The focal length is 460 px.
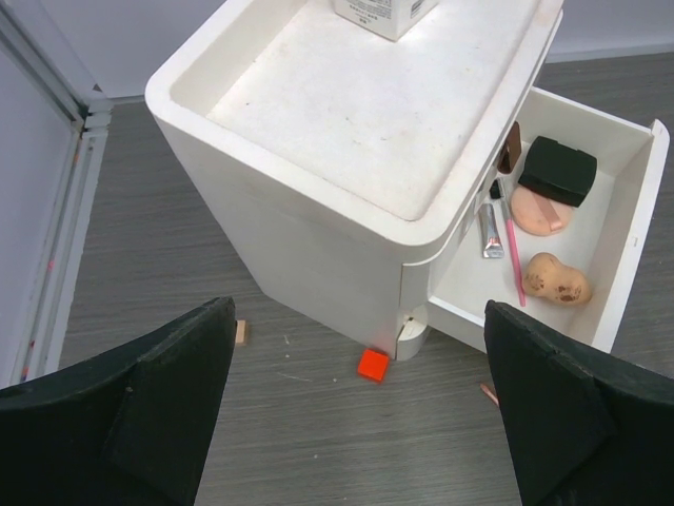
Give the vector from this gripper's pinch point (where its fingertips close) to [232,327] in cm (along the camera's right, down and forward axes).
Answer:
(-4.1, 0.5, 0.2)

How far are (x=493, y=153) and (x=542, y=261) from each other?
0.443ft

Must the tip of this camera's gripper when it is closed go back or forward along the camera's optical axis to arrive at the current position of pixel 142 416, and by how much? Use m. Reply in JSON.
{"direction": "back", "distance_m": 0.058}

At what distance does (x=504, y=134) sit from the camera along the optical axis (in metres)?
0.293

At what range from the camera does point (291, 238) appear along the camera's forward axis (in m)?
0.321

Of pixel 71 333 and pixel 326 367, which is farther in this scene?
pixel 71 333

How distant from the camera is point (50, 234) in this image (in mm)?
604

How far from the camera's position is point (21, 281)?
569 mm

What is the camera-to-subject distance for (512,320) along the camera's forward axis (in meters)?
0.120

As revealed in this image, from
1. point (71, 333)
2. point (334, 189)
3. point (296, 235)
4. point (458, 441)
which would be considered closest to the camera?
point (334, 189)

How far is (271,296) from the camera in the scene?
503mm

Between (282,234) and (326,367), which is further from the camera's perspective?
(326,367)

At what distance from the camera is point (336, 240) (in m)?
0.281

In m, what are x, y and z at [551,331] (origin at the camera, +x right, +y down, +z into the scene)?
(0.053, 0.019, 0.108)

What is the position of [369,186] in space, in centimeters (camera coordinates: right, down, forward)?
(2.0, -4.1, 27.6)

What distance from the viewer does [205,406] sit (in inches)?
4.95

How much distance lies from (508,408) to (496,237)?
315 mm

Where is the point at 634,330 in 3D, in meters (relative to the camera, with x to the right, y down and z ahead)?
(0.311, 0.081, 0.451)

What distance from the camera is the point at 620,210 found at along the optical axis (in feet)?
1.268

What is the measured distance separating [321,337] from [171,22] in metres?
0.440

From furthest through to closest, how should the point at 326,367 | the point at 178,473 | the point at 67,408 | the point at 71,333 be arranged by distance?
the point at 71,333 → the point at 326,367 → the point at 178,473 → the point at 67,408

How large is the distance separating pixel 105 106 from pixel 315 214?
1.802ft

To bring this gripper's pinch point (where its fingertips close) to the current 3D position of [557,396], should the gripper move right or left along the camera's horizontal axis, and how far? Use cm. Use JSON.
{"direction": "right", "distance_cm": 3.8}

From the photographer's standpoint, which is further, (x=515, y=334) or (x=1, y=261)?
(x=1, y=261)

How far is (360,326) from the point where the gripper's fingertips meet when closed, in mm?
274

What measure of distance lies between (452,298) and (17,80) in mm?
592

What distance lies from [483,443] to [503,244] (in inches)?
7.44
